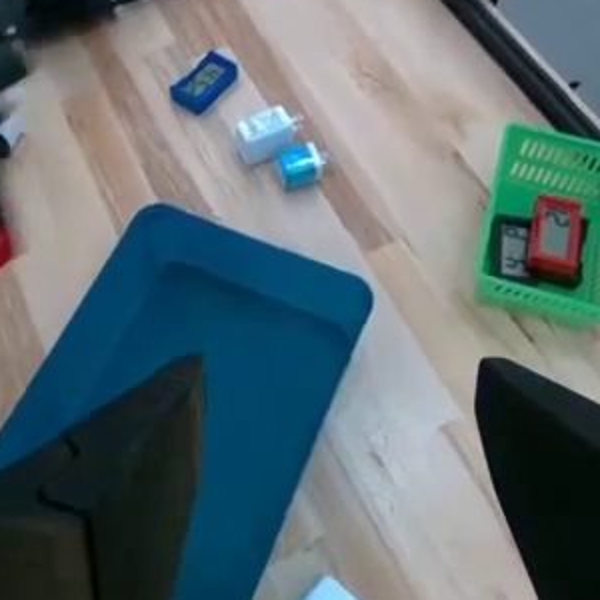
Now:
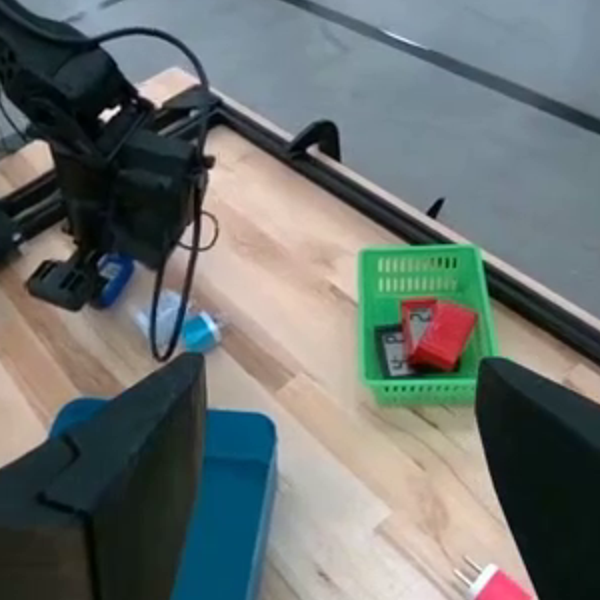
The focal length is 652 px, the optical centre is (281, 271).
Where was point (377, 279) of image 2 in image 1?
[513, 161]
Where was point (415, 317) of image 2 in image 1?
[550, 216]
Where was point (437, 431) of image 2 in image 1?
[531, 344]
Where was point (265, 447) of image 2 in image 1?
[352, 315]
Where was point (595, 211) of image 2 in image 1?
out of view
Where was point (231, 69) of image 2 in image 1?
out of view
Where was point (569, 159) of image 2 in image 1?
out of view
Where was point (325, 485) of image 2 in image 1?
[398, 366]
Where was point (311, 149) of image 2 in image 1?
out of view
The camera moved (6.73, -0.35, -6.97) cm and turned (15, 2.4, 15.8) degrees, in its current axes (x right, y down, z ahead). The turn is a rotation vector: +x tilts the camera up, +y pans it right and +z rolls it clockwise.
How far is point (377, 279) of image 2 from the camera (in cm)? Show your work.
Match in image 1: (513, 161)
Lens distortion: small
Without the rotation = (513, 161) rotated by (-15, -2.4, -15.8) degrees = (464, 278)
Shift in x = 464 - 377 = 87 px
Pixels from centre = 464 - 281 = 183 px
Depth = (focal length · move right - pixels from centre · move ahead) / shift = (652 · 6.73 - 183 · (-6.97)) / 87 = (4387.96 - (-1275.51)) / 87 = 5663.47 / 87 = 65.1 cm
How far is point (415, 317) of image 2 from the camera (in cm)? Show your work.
Match in image 1: (550, 216)
Lens distortion: small
Without the rotation = (550, 216) rotated by (-15, -2.4, -15.8) degrees = (517, 318)
Shift in x = 517 - 415 = 102 px
Pixels from centre = 517 - 281 = 236 px
Depth = (focal length · move right - pixels from centre · move ahead) / shift = (652 · 6.73 - 236 · (-6.97)) / 102 = (4387.96 - (-1644.92)) / 102 = 6032.88 / 102 = 59.1 cm
